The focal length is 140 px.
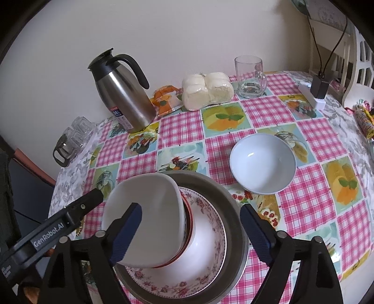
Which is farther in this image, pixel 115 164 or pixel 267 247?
pixel 115 164

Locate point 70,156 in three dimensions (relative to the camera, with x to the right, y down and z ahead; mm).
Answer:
(-563, -40, 509)

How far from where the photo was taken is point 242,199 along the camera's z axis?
24.0 centimetres

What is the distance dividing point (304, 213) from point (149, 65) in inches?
24.79

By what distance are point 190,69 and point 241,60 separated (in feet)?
0.702

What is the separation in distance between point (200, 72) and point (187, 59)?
0.233 ft

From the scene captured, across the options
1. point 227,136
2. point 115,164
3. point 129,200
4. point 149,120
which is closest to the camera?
point 129,200

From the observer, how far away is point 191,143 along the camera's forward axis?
341 mm

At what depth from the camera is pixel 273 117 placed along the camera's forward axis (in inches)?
12.01

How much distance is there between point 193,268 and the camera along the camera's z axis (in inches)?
6.75

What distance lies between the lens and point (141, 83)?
0.317m

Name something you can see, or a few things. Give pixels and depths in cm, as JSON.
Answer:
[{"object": "checked tablecloth", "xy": [184, 127], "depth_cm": 37.1}, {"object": "loose pale blue round bowl", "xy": [263, 162], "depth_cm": 24.4}]

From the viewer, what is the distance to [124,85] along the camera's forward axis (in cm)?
32.1

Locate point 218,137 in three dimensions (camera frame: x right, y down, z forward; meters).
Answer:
(0.068, -0.062, 0.325)

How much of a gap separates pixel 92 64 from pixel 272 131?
489 mm

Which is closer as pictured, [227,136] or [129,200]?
[129,200]

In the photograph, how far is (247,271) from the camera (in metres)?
0.173

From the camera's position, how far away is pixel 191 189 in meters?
0.218
